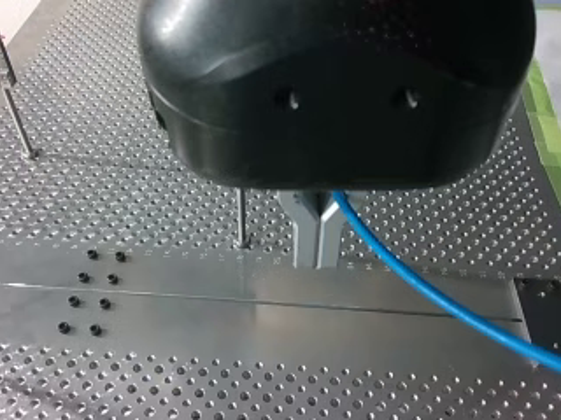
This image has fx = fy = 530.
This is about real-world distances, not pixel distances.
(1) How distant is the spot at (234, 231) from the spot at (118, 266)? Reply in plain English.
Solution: From the spot at (118, 266) to the spot at (234, 231) it is 130mm.
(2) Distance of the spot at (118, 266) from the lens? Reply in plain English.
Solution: The camera is separated from the spot at (118, 266) by 561mm.
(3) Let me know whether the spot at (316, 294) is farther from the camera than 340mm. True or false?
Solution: True.
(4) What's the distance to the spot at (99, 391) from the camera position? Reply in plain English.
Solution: The camera sees the spot at (99, 391) at a depth of 465mm.
